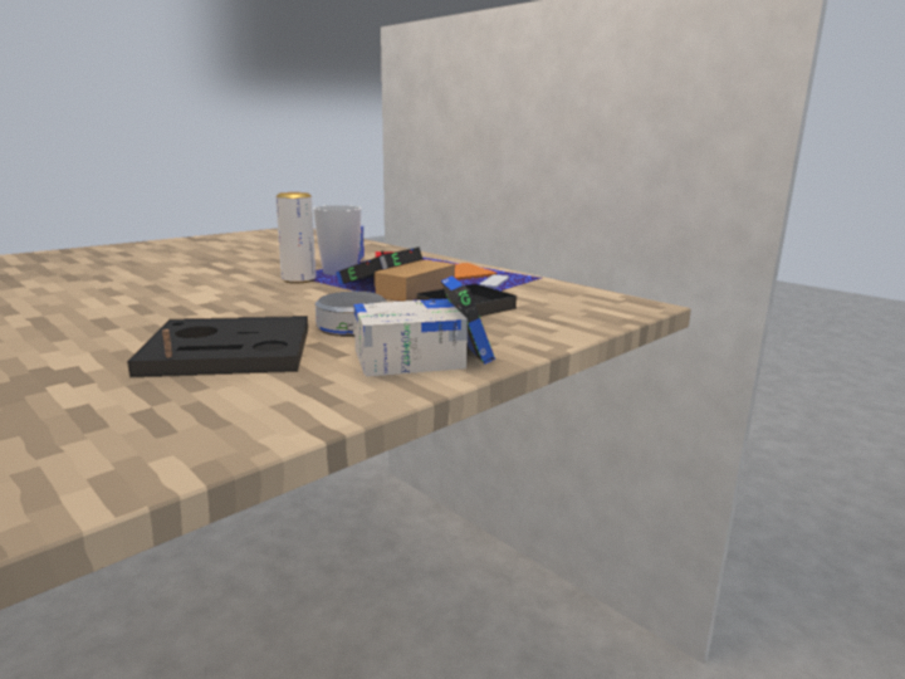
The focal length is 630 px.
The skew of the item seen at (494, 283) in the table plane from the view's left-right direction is 69°.
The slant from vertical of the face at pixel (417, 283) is 0°.
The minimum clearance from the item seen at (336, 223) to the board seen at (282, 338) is 287 mm.
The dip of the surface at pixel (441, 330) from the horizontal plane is 90°.
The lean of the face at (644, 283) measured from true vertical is 0°.
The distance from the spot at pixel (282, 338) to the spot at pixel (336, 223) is 378 mm.
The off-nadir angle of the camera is 72°.
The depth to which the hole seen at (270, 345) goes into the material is 4 mm.
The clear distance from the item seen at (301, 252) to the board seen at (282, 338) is 233 mm.
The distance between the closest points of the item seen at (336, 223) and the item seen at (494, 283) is 217 mm.
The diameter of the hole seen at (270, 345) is 35 mm.
